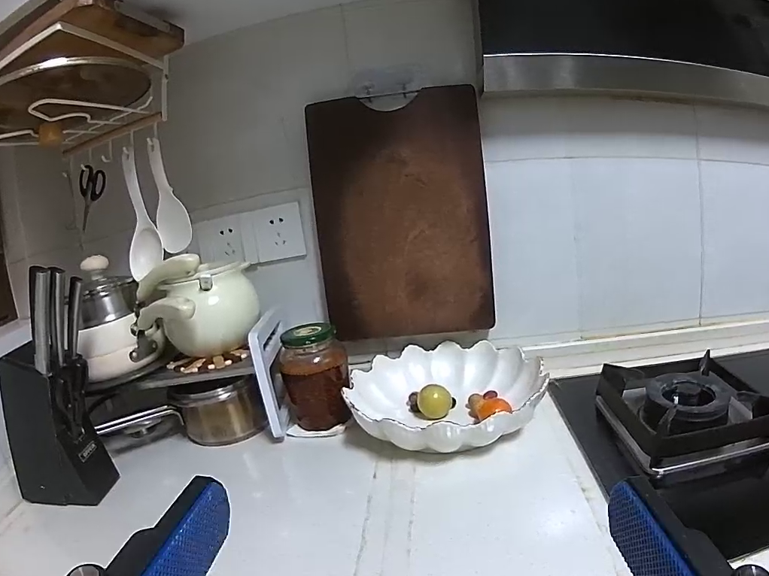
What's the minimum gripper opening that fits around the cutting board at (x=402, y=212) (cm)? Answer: 27
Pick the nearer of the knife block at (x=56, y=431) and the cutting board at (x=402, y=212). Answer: knife block
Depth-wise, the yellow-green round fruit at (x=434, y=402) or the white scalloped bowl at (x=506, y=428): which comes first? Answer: white scalloped bowl
